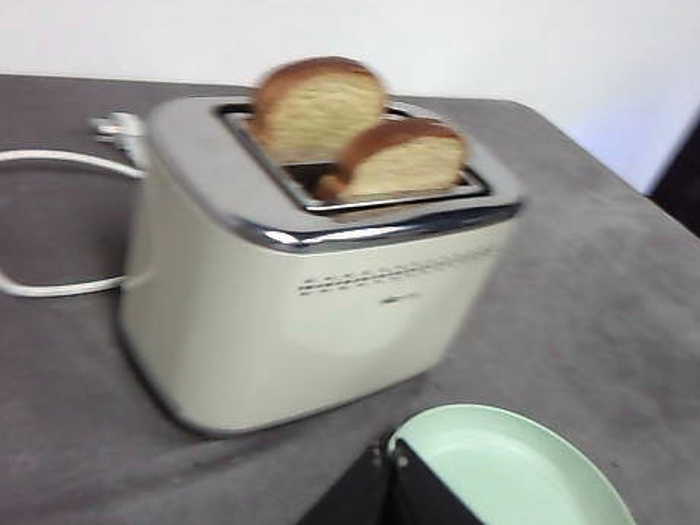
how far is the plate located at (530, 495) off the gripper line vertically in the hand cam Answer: down: 23.3 centimeters
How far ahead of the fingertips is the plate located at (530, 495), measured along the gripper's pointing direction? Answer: approx. 32.7 centimeters
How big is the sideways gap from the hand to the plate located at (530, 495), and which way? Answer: right: 10.7 centimeters
